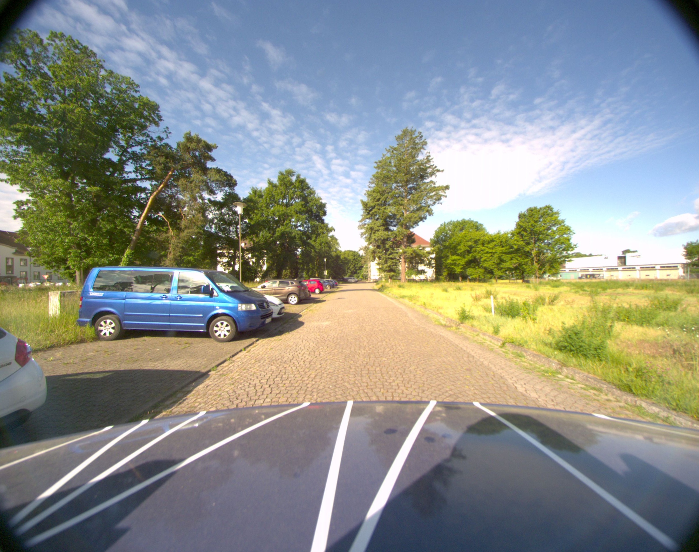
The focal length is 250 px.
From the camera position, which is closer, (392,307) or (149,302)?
(149,302)

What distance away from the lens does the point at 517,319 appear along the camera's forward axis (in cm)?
743

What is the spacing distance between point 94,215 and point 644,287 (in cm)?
5688

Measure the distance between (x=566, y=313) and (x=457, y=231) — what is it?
58.7 meters

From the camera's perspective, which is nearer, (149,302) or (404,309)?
(149,302)

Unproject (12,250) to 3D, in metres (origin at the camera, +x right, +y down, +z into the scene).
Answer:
(-95.13, -7.99, 69.04)

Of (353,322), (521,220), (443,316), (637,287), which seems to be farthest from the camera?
(521,220)

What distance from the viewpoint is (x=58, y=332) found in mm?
6238

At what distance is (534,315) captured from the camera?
7.70 meters

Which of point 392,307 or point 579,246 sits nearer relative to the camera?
point 392,307

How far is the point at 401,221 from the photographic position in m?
43.2

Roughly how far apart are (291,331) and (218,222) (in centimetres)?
4113

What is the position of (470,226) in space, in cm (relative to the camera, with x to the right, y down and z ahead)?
(3073, -1343, 6322)

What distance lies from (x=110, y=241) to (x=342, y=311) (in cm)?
3335

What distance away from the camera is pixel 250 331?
640cm

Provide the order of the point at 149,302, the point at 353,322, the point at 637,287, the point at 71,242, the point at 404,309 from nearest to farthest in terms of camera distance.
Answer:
1. the point at 149,302
2. the point at 353,322
3. the point at 404,309
4. the point at 637,287
5. the point at 71,242

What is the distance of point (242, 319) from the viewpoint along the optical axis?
629 cm

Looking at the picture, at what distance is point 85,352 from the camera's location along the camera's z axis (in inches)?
232

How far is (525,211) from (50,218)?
2330 inches

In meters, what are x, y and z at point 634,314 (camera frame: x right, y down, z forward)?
(9.52, 1.19, 8.25)

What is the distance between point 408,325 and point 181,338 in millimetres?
7201

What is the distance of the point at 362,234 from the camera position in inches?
2073

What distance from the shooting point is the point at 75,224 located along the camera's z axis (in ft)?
88.6
